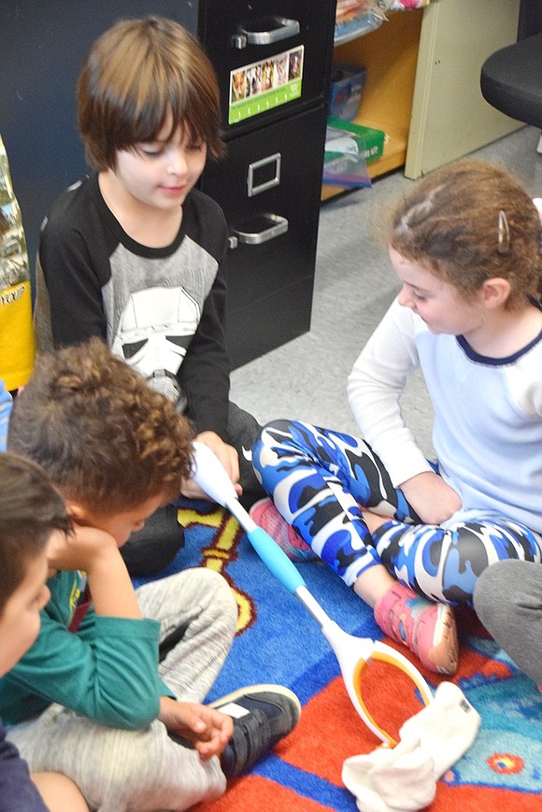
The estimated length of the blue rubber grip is 11 centimeters.
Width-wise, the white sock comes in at 8 centimeters.
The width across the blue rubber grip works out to 3 centimeters.
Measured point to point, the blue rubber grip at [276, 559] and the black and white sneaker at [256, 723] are 24 centimeters apart.
